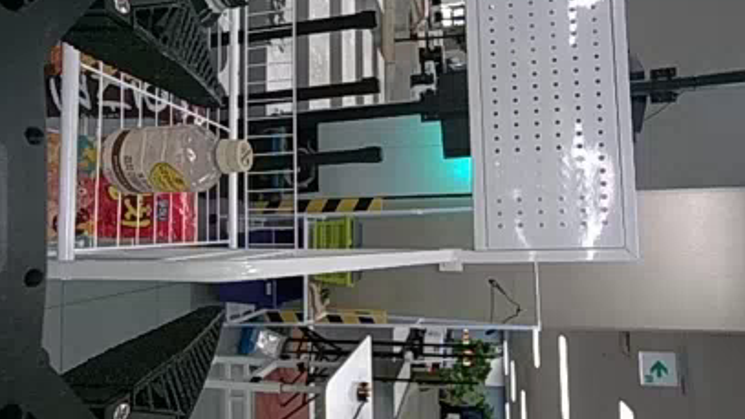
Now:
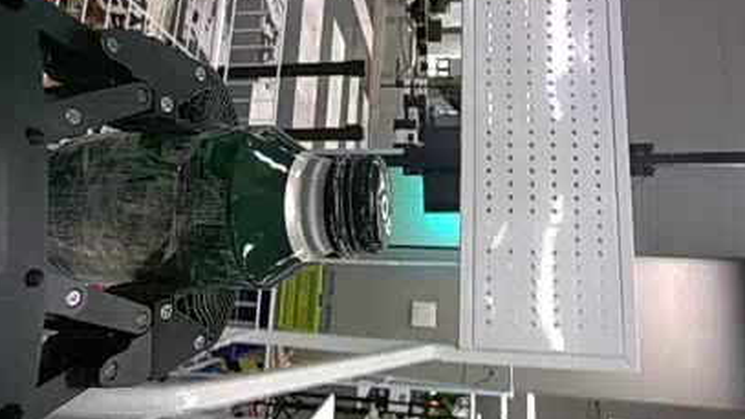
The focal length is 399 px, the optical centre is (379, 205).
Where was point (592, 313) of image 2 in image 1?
[593, 214]
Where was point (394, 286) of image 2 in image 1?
[421, 234]
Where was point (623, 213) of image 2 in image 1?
[621, 122]
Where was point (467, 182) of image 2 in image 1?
[475, 109]
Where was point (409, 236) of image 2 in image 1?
[431, 185]
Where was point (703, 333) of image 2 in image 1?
[732, 260]
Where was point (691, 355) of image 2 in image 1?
[718, 282]
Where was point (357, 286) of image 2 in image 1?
[385, 237]
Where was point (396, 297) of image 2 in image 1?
[423, 244]
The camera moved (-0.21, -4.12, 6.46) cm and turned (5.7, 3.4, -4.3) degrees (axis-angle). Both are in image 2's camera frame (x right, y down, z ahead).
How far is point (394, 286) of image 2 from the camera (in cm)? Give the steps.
Same point in image 1: (421, 234)
Lens distortion: small
Without the rotation = (421, 234) rotated by (-5.7, -3.4, 4.3) degrees = (394, 276)
Parallax in y = 276 - 286 = -10 px
Pixels from centre = 276 - 205 = 71 px
Depth = (focal length · move down - pixels from centre · move ahead) / parallax = (399 · (-4.12) - 71 · 6.46) / (-10) = (-1643.88 - 458.66) / (-10) = -2102.54 / (-10) = 210.3 cm
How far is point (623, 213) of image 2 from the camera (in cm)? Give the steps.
Same point in image 1: (621, 122)
Lens distortion: small
Without the rotation = (621, 122) rotated by (-5.7, -3.4, 4.3) degrees = (591, 181)
Parallax in x = 591 - 623 = -32 px
Pixels from centre = 591 - 379 = 212 px
Depth = (focal length · move right - pixels from centre · move ahead) / parallax = (399 · (-0.21) - 212 · 6.46) / (-32) = (-83.79 - 1369.52) / (-32) = -1453.31 / (-32) = 45.4 cm
